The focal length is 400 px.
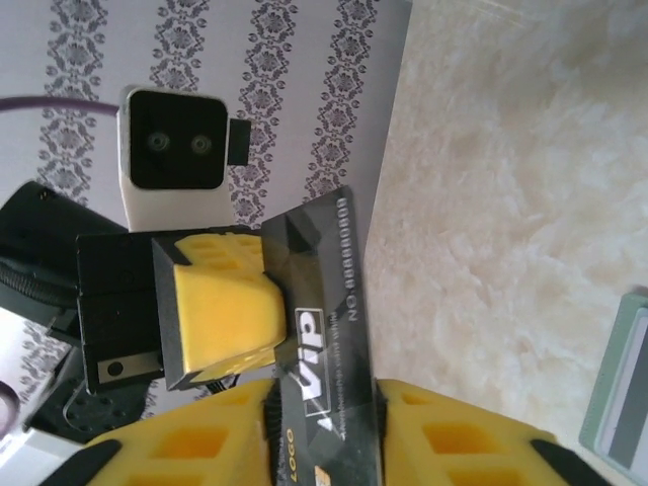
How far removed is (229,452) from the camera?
6.1 centimetres

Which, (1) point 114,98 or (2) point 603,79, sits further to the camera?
(1) point 114,98

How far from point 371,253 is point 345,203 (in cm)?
56.0

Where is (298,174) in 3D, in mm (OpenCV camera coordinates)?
(-44, -125, 684)

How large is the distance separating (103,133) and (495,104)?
537 mm

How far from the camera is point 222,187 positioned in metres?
0.194

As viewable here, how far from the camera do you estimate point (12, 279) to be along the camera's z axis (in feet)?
0.711

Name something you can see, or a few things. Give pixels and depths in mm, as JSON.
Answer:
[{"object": "holder", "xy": [618, 405], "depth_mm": 238}]

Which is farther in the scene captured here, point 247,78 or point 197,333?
point 247,78

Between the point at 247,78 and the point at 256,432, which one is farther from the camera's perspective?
the point at 247,78

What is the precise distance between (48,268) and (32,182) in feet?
0.168

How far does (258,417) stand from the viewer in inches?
2.88

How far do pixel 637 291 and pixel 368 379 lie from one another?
0.801 ft

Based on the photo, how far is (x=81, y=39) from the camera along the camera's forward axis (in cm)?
56.3

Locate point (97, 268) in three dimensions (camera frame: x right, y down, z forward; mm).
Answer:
(-91, 9, 160)

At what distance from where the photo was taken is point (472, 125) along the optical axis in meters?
0.427

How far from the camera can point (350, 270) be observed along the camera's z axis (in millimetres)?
86

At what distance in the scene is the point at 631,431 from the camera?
8.88 inches
